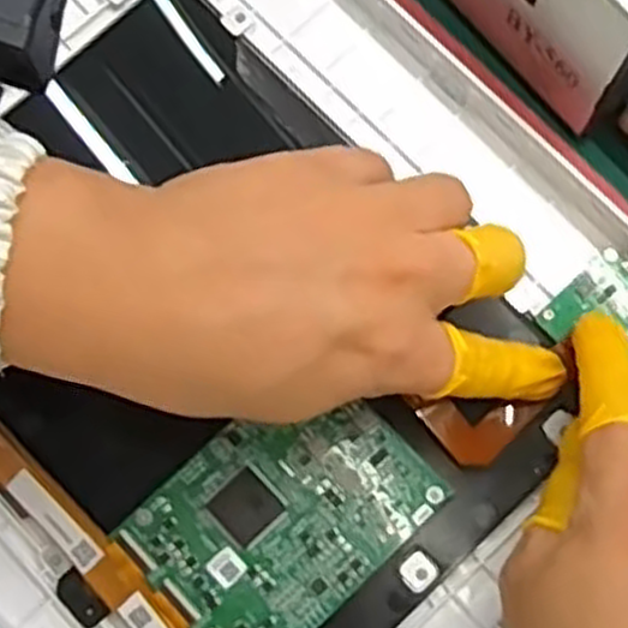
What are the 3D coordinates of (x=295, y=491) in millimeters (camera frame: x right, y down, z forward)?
(-6, 60, 314)

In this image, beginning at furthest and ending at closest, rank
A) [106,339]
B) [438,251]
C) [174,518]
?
[174,518]
[438,251]
[106,339]

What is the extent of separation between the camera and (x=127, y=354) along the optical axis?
248 millimetres

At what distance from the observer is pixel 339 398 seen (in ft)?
0.891

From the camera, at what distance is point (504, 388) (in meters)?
0.305

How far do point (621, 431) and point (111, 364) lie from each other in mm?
148

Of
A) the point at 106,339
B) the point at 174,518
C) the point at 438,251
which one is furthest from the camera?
the point at 174,518

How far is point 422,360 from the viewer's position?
27.7 centimetres

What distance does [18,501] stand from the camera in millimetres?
319

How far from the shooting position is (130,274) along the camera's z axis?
241 millimetres

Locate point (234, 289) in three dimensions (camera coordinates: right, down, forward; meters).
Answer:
(-0.021, -0.006, 0.251)

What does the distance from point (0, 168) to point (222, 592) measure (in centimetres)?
15.5

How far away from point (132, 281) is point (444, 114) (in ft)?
0.537

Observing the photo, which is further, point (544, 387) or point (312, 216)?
point (544, 387)

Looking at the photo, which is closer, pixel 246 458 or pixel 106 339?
pixel 106 339

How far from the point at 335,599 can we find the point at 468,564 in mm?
47

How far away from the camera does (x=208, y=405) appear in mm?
260

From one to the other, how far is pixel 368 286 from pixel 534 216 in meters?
0.108

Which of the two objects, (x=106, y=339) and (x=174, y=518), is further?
(x=174, y=518)

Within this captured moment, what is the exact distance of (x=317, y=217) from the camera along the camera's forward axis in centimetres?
26.6

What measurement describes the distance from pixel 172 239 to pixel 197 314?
0.021m

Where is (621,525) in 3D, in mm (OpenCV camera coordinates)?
(84, 58, 253)

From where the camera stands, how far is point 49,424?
16.97 inches
